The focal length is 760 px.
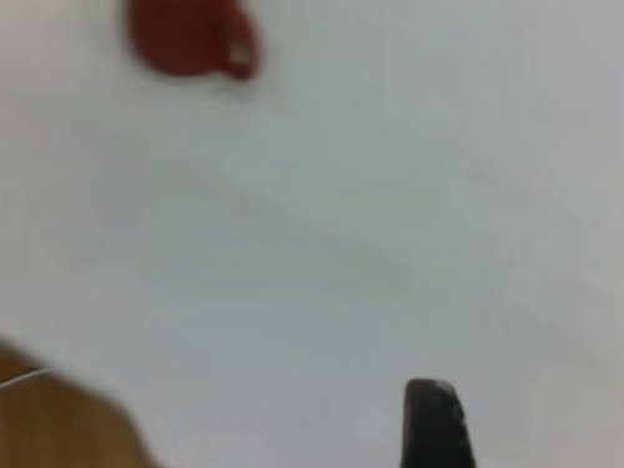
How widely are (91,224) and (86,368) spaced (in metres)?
0.105

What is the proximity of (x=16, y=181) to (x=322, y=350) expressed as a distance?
0.808ft

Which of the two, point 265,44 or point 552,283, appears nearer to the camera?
point 552,283

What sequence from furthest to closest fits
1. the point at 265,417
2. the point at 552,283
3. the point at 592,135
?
1. the point at 592,135
2. the point at 552,283
3. the point at 265,417

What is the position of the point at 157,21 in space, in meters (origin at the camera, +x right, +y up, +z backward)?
(-0.110, 0.152, -0.543)

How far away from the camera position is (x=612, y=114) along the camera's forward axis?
0.611m

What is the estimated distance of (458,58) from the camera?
629 millimetres

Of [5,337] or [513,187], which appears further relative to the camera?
[513,187]

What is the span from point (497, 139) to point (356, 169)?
0.379 ft

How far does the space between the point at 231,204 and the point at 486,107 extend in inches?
8.67

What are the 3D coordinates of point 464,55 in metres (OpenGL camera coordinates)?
(0.126, 0.148, -0.631)

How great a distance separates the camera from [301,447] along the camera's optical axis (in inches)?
18.05

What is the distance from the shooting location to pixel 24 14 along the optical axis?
24.21 inches

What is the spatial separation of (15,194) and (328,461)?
0.922ft

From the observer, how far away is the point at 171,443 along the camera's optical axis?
0.453m

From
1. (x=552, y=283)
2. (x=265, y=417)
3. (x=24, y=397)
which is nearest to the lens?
(x=265, y=417)

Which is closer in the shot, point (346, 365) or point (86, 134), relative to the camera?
point (346, 365)

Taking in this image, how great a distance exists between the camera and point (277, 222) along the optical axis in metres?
0.536

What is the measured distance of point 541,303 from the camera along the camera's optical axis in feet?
1.709

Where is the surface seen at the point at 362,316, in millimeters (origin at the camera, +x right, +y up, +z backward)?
(34, -55, -505)

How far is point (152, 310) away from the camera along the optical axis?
494 mm

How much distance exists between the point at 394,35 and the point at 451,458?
0.573m

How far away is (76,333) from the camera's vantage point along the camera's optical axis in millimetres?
482
